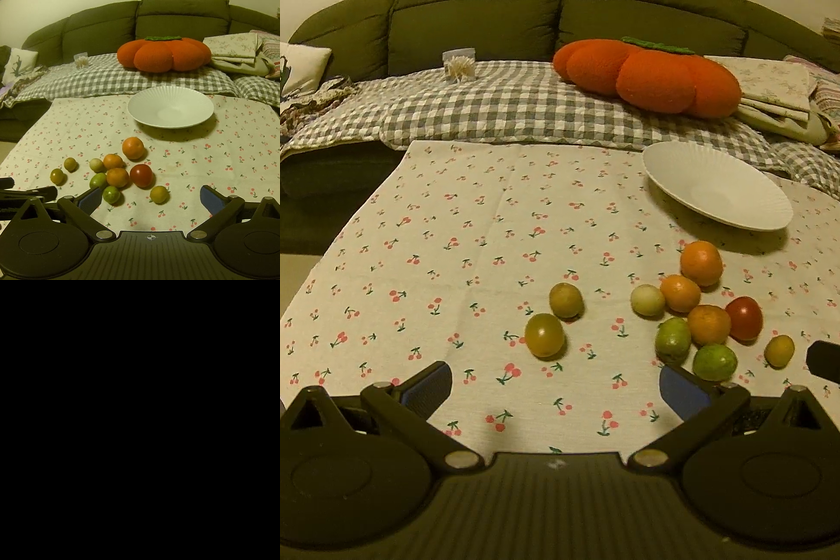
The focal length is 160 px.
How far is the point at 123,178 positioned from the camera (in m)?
0.249

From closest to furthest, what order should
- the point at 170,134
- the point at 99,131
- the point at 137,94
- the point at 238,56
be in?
the point at 170,134 → the point at 99,131 → the point at 137,94 → the point at 238,56

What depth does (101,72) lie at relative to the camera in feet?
1.846

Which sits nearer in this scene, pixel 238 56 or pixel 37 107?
pixel 238 56

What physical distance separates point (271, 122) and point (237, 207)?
41.8 cm

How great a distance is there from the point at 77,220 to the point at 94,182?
0.195 meters

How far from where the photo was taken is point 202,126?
1.188ft

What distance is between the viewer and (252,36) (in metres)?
0.485

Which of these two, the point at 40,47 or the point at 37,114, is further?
the point at 40,47

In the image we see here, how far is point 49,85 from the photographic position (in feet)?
1.992

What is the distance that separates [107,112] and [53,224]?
1.371 ft

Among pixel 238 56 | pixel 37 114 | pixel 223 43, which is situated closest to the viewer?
pixel 238 56

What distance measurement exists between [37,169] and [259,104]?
644mm

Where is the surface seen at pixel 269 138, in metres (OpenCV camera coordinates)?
(0.314, -0.009, 0.299)

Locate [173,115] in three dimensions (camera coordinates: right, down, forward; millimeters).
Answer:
(84, -62, 403)

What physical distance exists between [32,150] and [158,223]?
377 mm

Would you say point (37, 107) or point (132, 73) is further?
point (37, 107)

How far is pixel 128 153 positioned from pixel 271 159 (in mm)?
303

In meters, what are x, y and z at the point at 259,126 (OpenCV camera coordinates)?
(0.315, -0.042, 0.339)

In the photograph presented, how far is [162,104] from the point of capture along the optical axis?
0.437 m

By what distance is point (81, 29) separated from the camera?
914mm

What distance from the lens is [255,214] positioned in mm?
57

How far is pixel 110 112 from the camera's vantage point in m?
0.448
